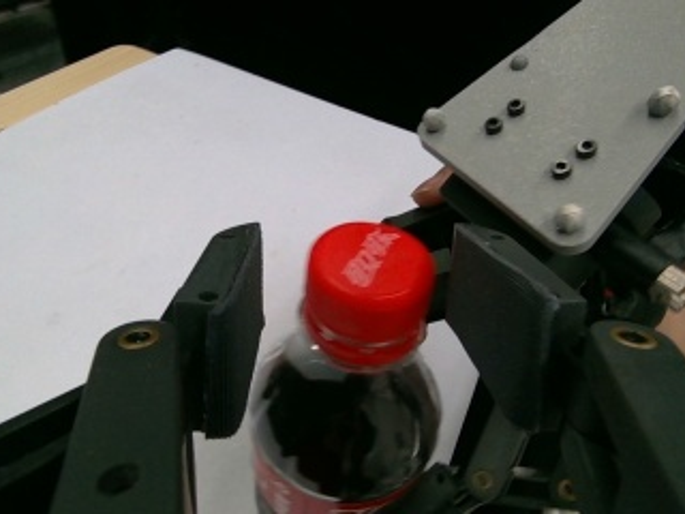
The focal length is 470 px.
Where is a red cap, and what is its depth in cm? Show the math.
Location: (371, 273)
Endpoints: (360, 365), (376, 223)
Size in pixels = sqrt((376 - 360)**2 + (365 - 223)**2) = 143 px
True size ~ 3.7 cm
Distance = focal length * true size / size in pixels = 470 * 3.7 / 143 = 12.2 cm
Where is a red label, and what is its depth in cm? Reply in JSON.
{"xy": [277, 485], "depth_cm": 14.7}
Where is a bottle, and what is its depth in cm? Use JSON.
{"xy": [345, 397], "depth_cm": 13.0}
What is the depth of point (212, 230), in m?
0.40
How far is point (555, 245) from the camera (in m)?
0.12
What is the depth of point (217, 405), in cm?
8.1
